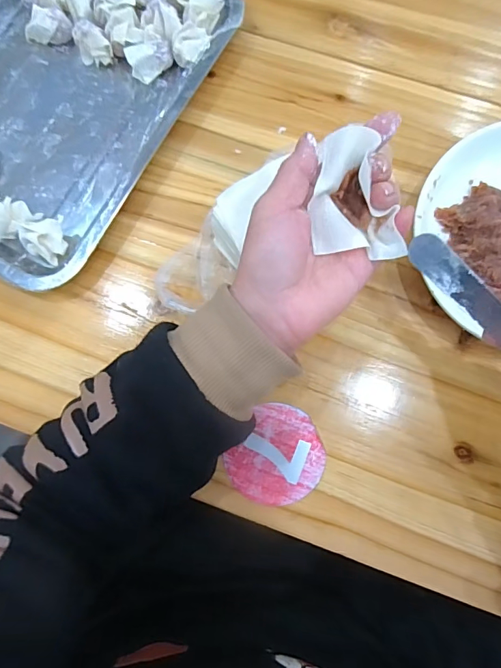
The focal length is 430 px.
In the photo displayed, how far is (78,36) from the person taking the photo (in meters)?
0.385

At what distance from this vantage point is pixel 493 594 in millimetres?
285

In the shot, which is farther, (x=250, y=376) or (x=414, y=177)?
(x=414, y=177)

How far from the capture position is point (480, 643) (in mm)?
378

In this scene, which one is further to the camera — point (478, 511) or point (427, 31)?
point (427, 31)

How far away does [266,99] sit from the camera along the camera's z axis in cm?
38.4

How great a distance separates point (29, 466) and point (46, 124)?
29.2 cm

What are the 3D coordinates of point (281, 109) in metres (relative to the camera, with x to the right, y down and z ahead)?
(0.028, -0.187, 0.382)

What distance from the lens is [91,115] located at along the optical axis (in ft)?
1.282

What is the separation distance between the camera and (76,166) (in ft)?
1.249

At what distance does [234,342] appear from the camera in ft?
0.822

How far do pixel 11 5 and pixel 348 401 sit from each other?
17.28 inches

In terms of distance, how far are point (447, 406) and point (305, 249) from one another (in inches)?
6.63

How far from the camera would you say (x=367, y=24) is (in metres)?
0.388

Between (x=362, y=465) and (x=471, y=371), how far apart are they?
110 millimetres

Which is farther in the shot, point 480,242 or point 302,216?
point 480,242

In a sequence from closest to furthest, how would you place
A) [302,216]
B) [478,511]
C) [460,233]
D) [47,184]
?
1. [302,216]
2. [478,511]
3. [460,233]
4. [47,184]

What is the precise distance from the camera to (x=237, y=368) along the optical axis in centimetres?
25.2

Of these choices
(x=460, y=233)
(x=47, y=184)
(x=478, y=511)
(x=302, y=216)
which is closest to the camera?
(x=302, y=216)

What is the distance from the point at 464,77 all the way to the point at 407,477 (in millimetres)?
331

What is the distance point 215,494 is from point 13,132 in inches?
13.59

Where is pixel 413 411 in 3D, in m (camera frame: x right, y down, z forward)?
(0.124, 0.060, 0.318)

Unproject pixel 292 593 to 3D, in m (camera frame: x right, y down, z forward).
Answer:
(0.040, 0.246, 0.390)
